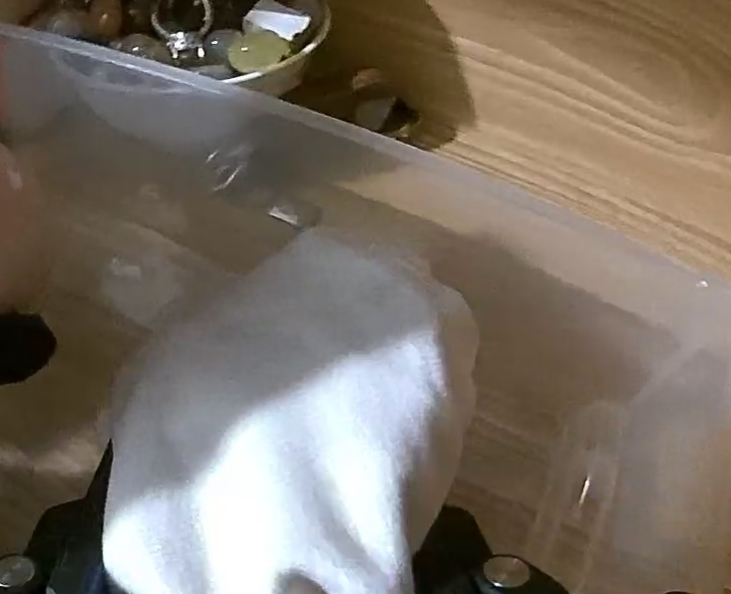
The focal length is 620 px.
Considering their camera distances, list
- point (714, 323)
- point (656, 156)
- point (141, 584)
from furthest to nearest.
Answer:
point (656, 156) → point (714, 323) → point (141, 584)

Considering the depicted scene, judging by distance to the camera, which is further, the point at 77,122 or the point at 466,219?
the point at 77,122

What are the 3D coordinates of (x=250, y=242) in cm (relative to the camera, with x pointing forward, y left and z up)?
(20.4, 3.8, 1.8)

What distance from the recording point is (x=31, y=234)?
12.1cm

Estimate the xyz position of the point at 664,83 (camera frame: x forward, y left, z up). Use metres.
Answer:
(0.218, -0.124, 0.084)

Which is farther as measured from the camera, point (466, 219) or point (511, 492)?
point (511, 492)

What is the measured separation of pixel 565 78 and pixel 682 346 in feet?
0.442

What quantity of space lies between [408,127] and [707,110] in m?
0.130

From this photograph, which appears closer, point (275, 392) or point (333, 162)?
point (275, 392)

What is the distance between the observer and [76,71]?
0.166 m

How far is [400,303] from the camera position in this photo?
0.314ft

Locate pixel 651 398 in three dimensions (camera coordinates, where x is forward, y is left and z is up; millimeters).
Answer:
(161, -82, -28)

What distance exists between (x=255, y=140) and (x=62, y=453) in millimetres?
105

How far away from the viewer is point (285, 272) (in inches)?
4.07

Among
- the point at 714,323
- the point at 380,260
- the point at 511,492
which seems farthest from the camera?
the point at 511,492

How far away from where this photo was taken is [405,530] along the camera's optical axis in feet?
0.254

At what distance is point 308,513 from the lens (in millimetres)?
74

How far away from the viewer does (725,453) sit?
0.105 meters

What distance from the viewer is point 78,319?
187 mm

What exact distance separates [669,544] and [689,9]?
186 millimetres

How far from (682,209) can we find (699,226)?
0.012 m

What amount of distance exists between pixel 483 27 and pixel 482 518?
0.184 metres

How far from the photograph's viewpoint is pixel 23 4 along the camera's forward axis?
183 millimetres
